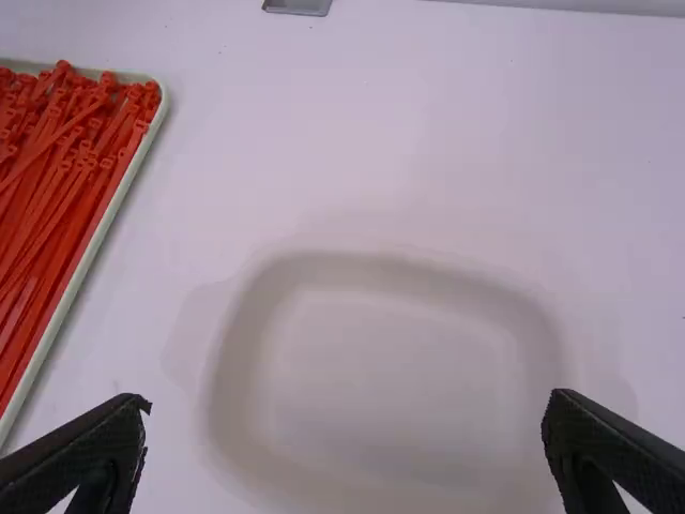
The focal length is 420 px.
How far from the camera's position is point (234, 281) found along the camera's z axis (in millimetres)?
285

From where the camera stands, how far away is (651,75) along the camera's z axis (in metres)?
0.322

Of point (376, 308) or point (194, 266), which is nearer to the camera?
point (376, 308)

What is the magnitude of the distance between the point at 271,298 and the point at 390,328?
0.077 meters

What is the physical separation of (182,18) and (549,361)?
0.428 meters

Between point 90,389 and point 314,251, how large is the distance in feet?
0.551

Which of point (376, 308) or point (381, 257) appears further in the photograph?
point (376, 308)

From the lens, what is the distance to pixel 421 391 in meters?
0.244

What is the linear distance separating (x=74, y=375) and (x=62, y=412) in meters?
0.023

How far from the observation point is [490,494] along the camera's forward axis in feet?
0.720

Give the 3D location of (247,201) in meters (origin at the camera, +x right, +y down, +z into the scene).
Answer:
(-0.071, -0.044, 0.309)

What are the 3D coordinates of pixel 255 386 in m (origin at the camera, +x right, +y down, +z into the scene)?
(-0.053, 0.074, 0.251)

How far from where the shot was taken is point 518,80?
1.090ft

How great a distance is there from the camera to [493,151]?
30.8 centimetres

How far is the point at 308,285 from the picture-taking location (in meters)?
0.276

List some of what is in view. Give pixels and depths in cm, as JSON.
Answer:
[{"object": "white dish", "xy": [250, 282], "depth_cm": 25.2}]

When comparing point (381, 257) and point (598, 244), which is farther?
point (598, 244)

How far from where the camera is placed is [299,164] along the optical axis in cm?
31.9
